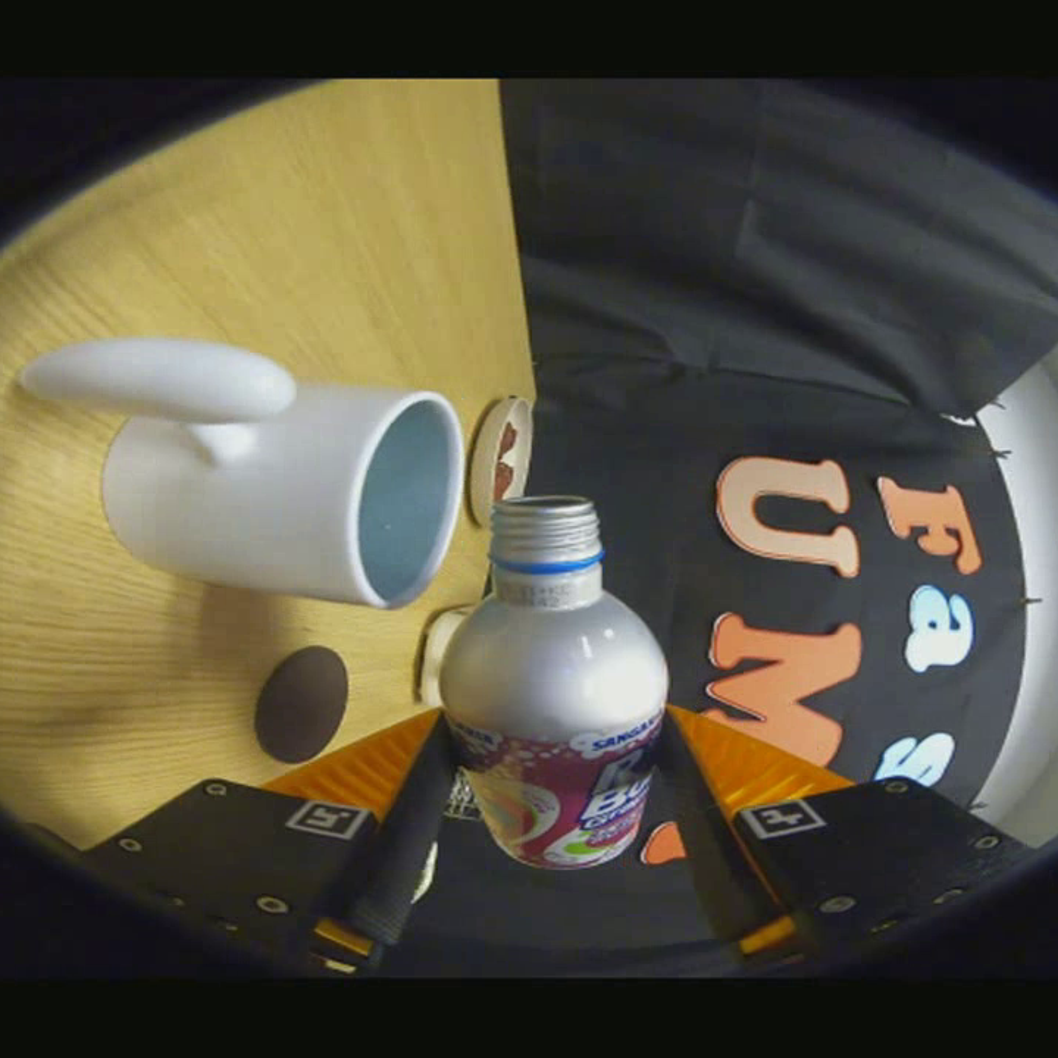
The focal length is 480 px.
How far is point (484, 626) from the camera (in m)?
0.118
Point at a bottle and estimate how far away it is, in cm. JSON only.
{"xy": [554, 670], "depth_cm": 10.8}
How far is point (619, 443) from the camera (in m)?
0.867
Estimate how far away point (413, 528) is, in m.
0.173
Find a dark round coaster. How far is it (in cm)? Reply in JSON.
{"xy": [306, 688], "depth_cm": 27.5}
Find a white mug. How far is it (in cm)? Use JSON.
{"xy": [279, 482], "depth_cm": 10.0}
